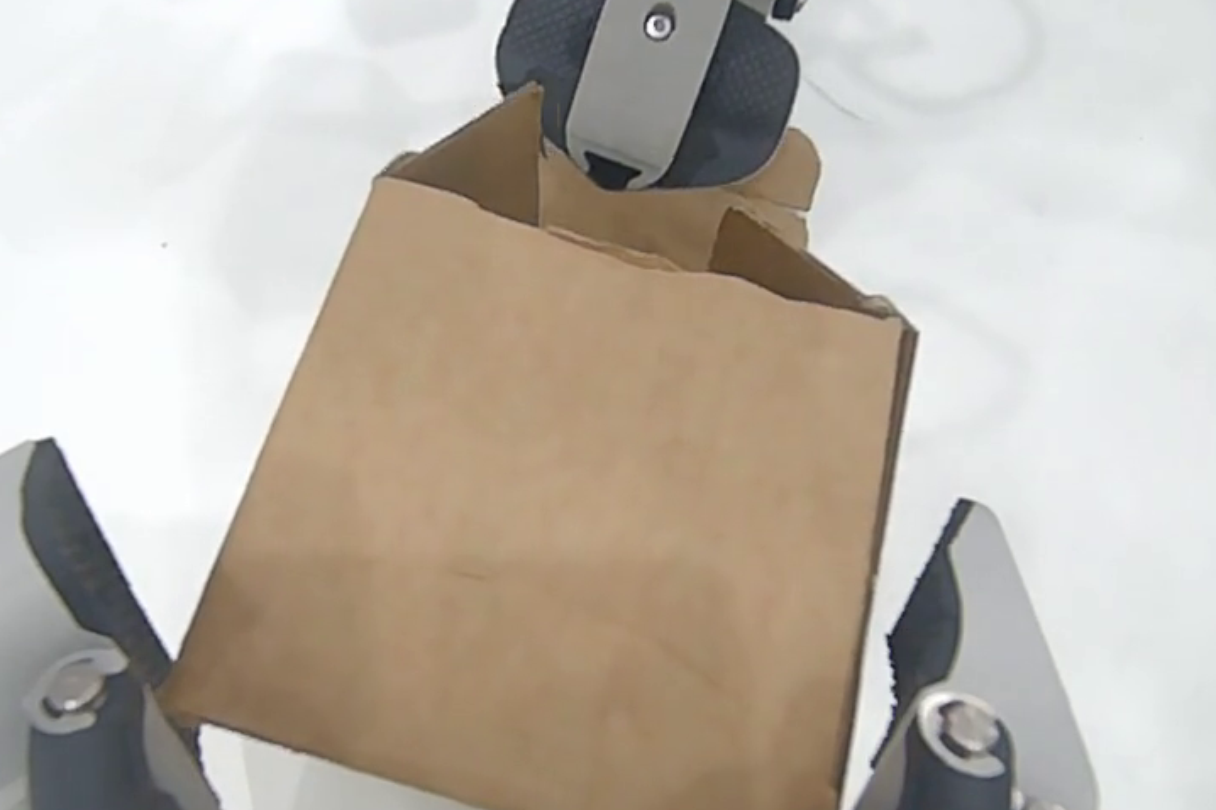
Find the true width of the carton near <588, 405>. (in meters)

0.079 meters

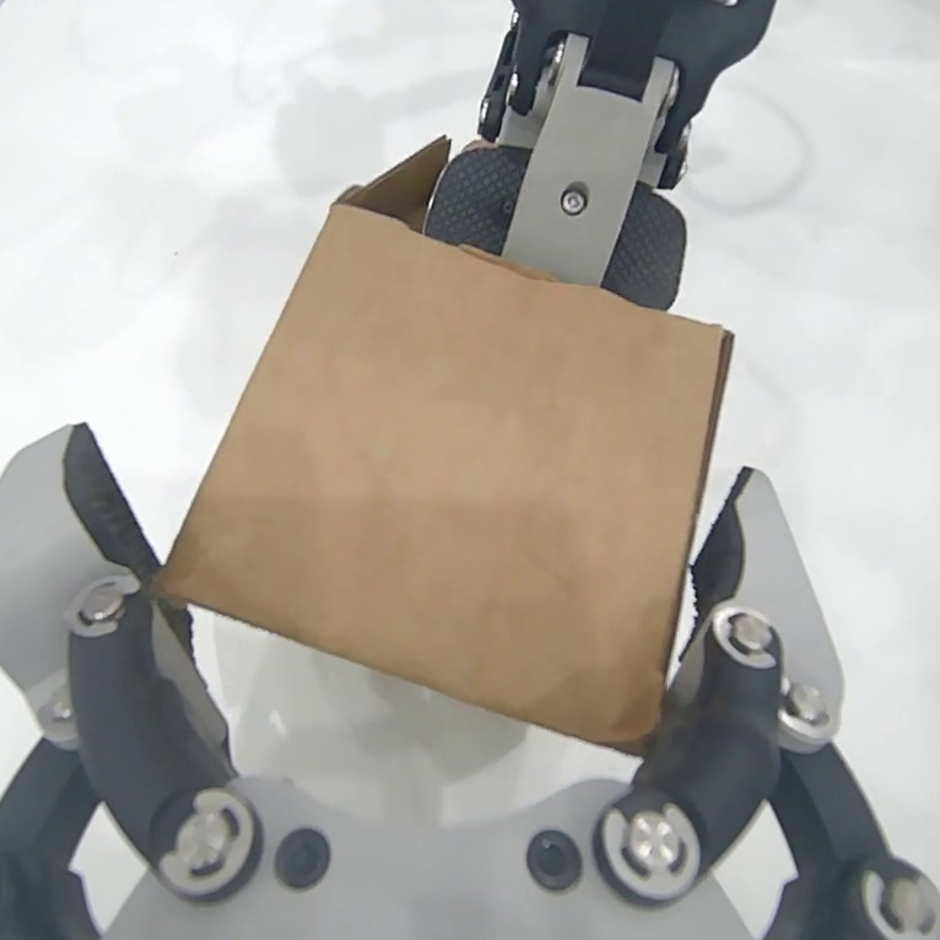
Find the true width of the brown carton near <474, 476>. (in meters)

0.081 meters

